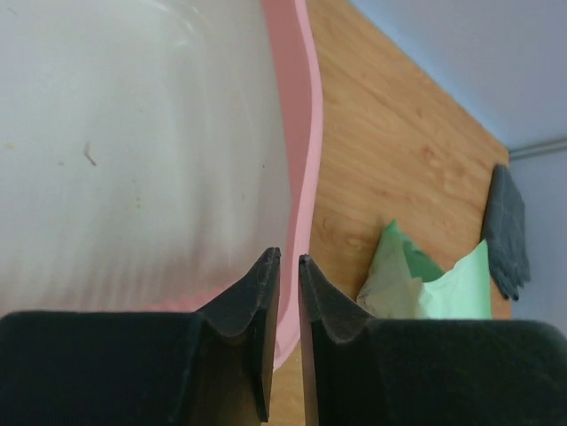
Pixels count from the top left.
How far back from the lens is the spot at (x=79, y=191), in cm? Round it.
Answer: 26 centimetres.
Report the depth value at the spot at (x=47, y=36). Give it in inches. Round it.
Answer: 10 inches.
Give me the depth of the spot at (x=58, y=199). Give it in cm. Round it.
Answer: 25 centimetres.
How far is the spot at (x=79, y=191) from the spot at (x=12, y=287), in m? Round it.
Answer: 0.08 metres.
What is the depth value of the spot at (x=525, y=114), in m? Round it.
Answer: 0.74 metres.
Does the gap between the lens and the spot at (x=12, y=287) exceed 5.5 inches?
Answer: Yes.
